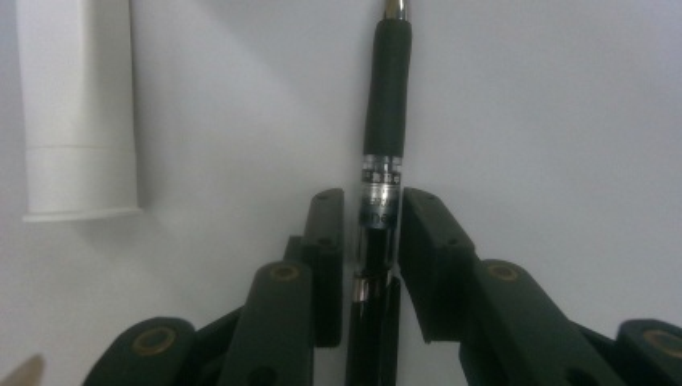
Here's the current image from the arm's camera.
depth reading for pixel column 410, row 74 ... 4.3 inches.
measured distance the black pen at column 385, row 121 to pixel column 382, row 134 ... 0.4 inches.
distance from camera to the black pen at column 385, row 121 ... 3.7 inches.
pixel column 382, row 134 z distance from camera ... 3.4 inches.
